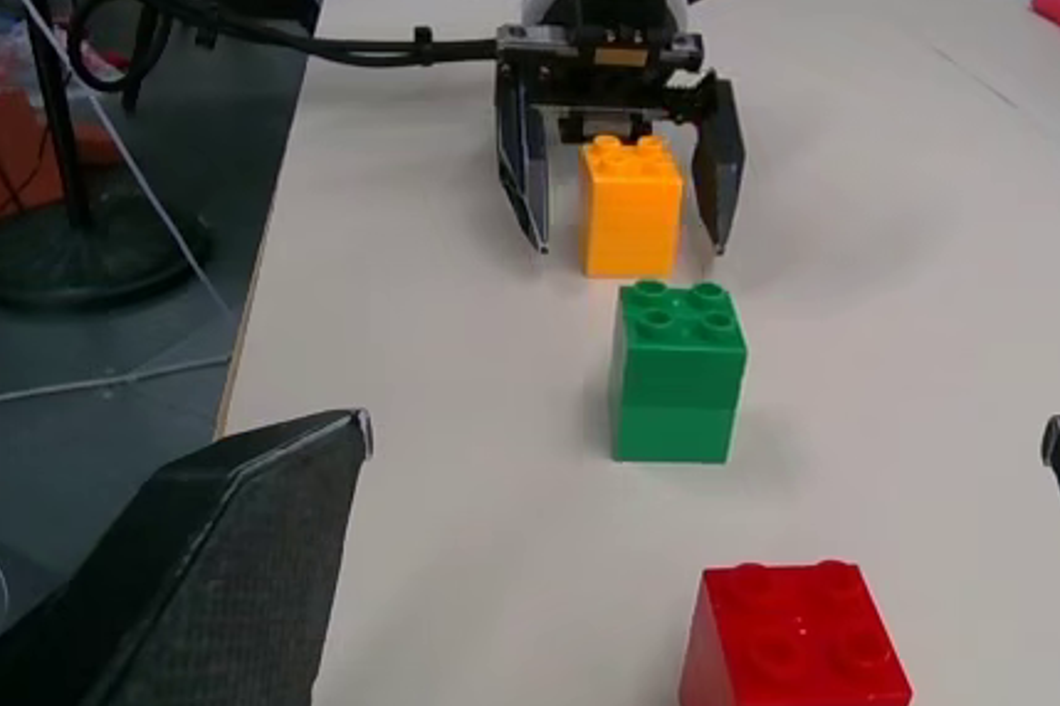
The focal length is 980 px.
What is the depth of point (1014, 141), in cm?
50.5
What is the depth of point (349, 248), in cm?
33.6
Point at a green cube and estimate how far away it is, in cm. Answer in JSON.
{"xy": [680, 351], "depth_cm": 24.4}
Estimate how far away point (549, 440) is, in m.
0.27
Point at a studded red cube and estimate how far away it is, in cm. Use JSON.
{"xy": [791, 689], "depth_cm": 16.1}
